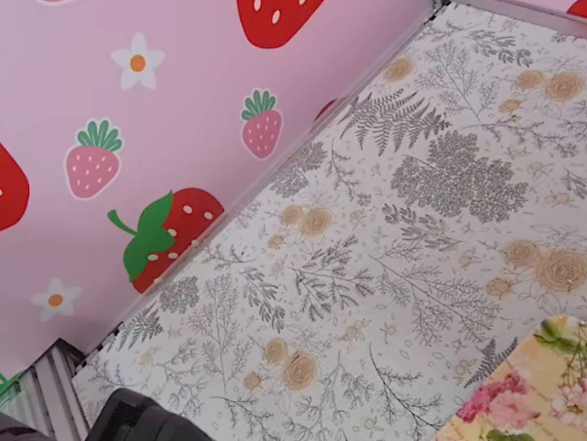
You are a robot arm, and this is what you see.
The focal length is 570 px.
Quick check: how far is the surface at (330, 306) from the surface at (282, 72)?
338 millimeters.
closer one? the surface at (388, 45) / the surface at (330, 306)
The surface at (330, 306).
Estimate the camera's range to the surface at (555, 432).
445 millimeters.
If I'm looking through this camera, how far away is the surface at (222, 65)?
753 millimeters.
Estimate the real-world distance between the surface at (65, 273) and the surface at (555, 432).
601 millimeters.
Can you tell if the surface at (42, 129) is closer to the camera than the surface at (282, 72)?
Yes.
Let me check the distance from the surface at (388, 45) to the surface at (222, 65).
275 millimeters.
